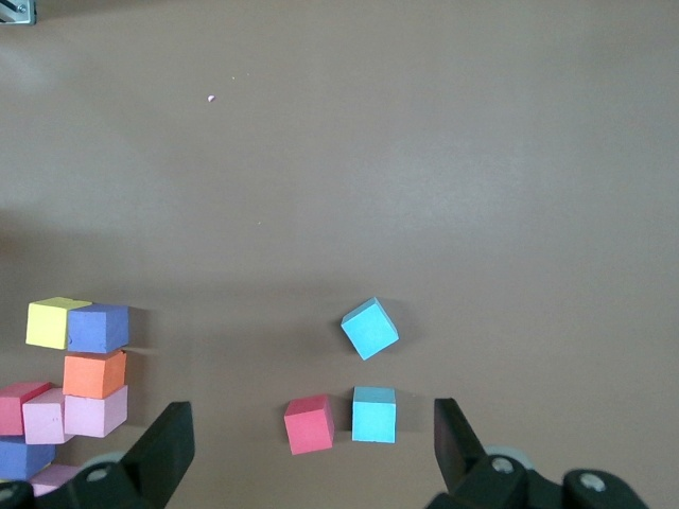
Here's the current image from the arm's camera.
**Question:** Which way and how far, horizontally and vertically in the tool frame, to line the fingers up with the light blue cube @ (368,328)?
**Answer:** 5.2 cm to the right, then 8.8 cm down

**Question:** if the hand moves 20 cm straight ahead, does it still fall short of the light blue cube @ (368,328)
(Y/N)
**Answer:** Y

